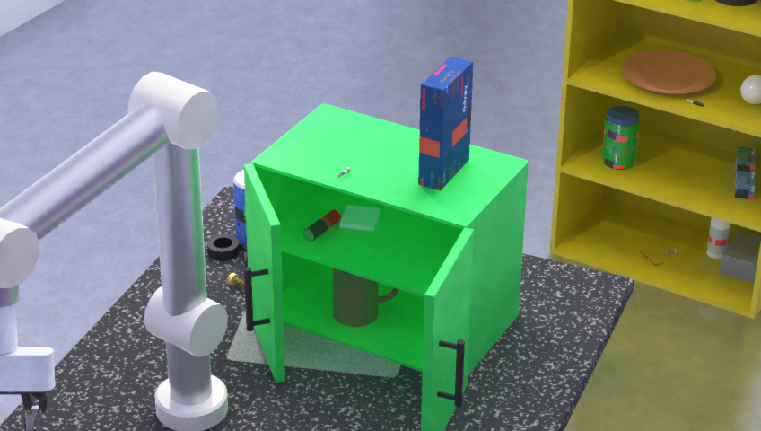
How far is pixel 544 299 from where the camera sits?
2683mm

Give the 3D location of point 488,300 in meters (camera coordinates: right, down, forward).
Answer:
(0.162, 0.127, 2.505)

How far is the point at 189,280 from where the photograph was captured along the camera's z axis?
228.3cm

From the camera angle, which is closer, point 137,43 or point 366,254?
point 366,254

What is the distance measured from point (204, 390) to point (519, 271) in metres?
0.53

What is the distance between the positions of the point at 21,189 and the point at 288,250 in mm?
2385

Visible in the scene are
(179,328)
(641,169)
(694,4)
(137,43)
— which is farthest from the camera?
(137,43)

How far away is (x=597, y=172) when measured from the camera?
432.9 cm

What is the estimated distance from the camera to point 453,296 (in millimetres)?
2302

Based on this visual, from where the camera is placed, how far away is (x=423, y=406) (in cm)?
230.5

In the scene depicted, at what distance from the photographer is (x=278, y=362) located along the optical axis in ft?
8.11

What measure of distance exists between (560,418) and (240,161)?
102.11 inches

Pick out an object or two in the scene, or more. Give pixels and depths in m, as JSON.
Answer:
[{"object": "battery", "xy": [322, 224], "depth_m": 2.565}]

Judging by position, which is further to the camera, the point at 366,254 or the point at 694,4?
the point at 694,4

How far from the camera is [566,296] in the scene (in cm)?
269.0

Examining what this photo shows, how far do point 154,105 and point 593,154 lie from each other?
241.9 cm

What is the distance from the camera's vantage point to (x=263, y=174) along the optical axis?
252.1cm

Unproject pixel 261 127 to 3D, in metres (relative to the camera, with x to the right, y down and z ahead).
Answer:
(-0.360, -0.267, 5.066)
